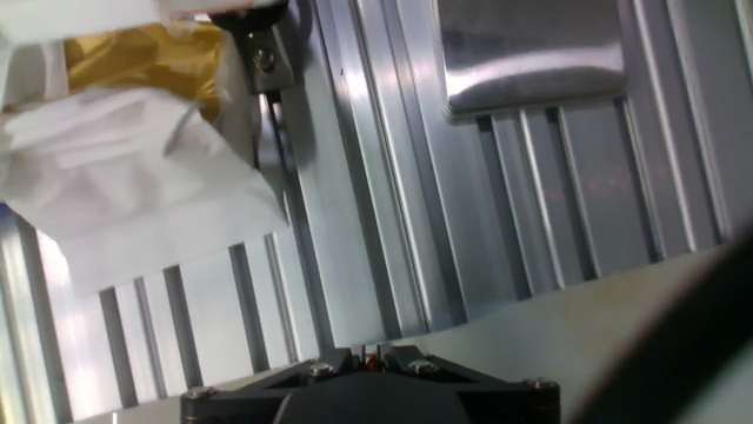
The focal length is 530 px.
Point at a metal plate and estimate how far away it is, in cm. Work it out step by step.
Pixel: (532, 52)
Edge pixels: (439, 59), (620, 39)
Apparent size = √((620 − 439)² + (59 − 39)²) = 182 px
Actual size ≈ 10.0 cm
Depth = focal length × actual size ÷ apparent size = 530 × 10.0 ÷ 182 = 29.1 cm
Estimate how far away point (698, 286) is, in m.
0.305
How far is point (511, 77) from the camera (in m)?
0.293
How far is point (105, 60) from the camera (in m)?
0.277
